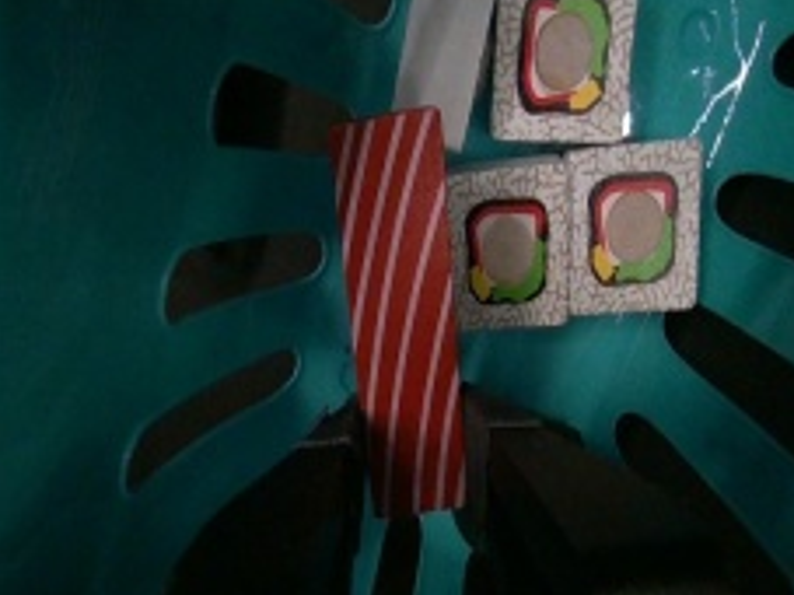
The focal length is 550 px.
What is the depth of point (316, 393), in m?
0.195
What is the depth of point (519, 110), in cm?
14.8
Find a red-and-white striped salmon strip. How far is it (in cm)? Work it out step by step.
Location: (390, 173)
Endpoints: (352, 318), (453, 308)
Apparent span = √((453 − 352)² + (318 − 308)²) = 101 px
Actual span ≈ 2.3 cm
Depth = focal length × actual span ÷ apparent span = 550 × 2.3 ÷ 101 = 12.5 cm
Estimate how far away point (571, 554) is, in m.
0.077
